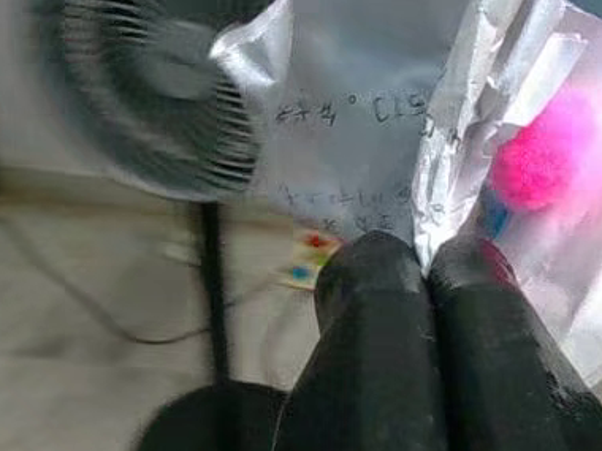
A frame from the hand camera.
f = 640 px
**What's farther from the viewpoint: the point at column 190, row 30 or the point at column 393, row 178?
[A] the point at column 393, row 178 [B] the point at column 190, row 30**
[B] the point at column 190, row 30

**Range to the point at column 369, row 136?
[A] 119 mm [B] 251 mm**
[A] 119 mm

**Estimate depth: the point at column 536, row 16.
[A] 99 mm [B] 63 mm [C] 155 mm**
[A] 99 mm

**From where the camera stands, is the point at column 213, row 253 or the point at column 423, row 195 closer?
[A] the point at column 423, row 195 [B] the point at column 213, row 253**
[A] the point at column 423, row 195

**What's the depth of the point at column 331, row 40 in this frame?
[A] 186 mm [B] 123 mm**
[B] 123 mm

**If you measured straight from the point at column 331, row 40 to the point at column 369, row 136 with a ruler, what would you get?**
20 mm

